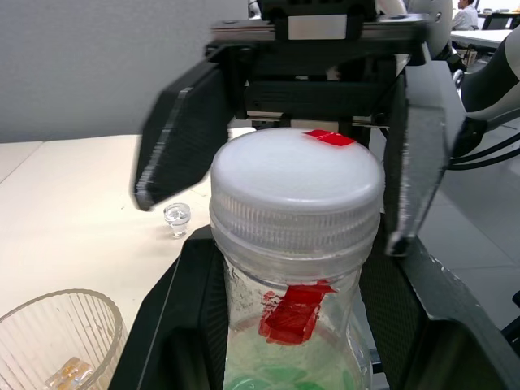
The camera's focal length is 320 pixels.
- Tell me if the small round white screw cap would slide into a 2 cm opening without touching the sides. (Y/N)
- N
